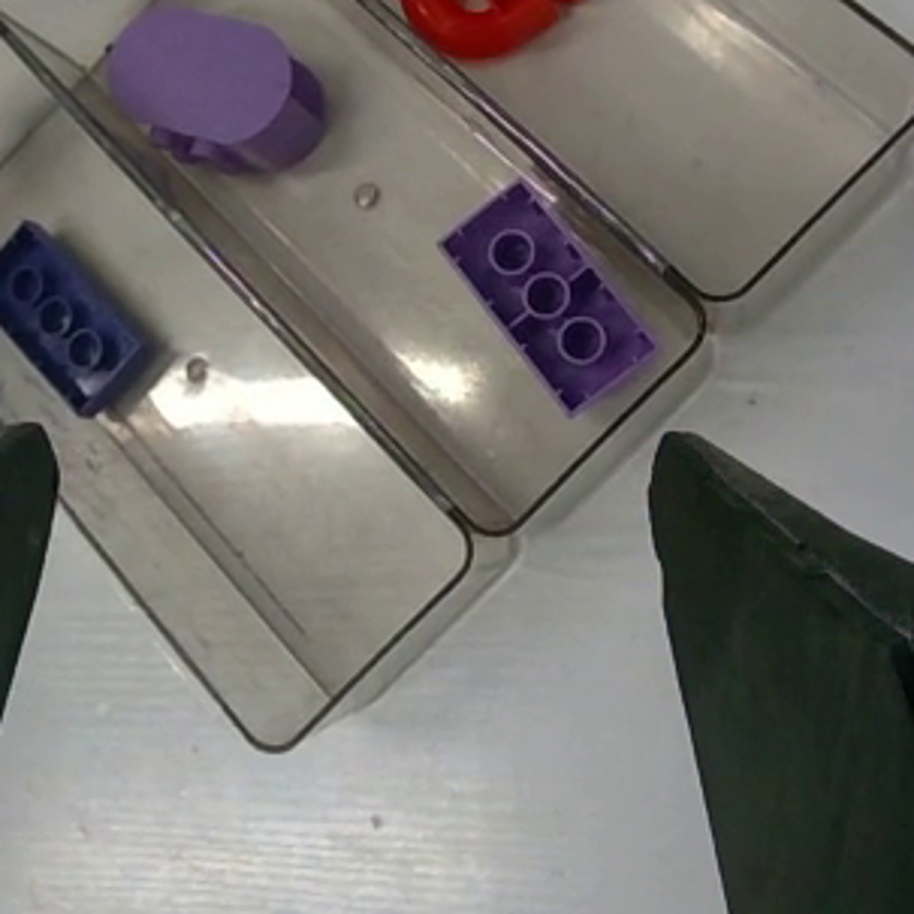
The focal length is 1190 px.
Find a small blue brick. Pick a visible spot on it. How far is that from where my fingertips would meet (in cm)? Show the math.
Where the fingertips would meet: pixel (347, 458), depth ≈ 14.9 cm
Small blue brick: pixel (79, 339), depth ≈ 38.5 cm
Forward = object depth − fingertip depth = 38.5 − 14.9 = 23.6 cm
Right of the fingertips ≈ -9.5 cm
Down from the fingertips ≈ -0.9 cm
Distance = √(forward² + right² + down²) = √(23.6² + (-9.5)² + (-0.9)²) = 25.5 cm
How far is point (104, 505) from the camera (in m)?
0.342
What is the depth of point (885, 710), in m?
0.077
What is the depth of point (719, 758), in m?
0.117
